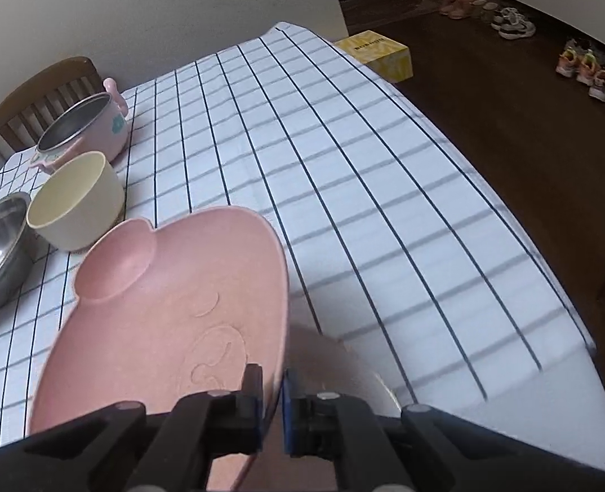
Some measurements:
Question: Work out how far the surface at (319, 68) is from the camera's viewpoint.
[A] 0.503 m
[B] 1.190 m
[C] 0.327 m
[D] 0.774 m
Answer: [A] 0.503 m

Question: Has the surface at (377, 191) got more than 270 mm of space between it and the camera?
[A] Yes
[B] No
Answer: [A] Yes

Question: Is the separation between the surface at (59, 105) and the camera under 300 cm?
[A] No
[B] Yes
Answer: [B] Yes

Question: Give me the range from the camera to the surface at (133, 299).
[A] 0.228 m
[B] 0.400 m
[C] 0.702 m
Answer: [A] 0.228 m

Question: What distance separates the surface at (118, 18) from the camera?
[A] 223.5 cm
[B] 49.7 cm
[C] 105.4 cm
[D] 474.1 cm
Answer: [C] 105.4 cm

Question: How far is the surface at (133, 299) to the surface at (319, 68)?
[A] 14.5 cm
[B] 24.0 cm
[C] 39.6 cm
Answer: [C] 39.6 cm

